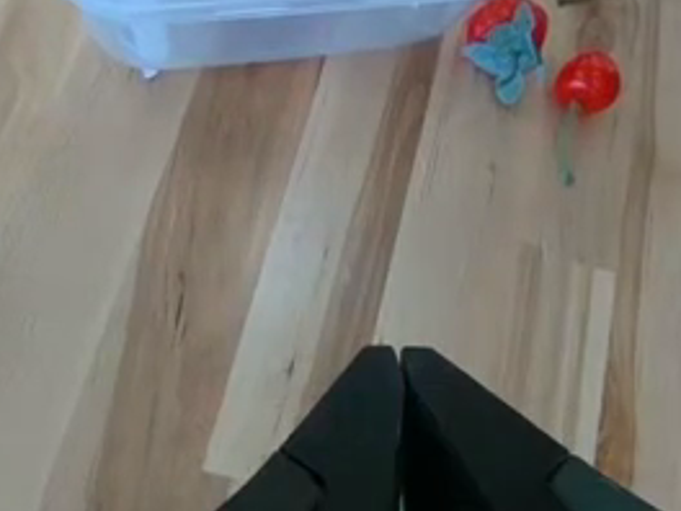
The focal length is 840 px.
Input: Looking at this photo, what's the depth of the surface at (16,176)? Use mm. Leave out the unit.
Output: 280
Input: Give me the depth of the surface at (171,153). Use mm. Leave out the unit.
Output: 296
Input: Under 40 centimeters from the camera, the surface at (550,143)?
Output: Yes.
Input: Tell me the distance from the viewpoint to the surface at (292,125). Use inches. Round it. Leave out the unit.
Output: 12
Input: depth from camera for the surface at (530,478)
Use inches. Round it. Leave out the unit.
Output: 3
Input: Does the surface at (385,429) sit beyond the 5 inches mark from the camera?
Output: No.
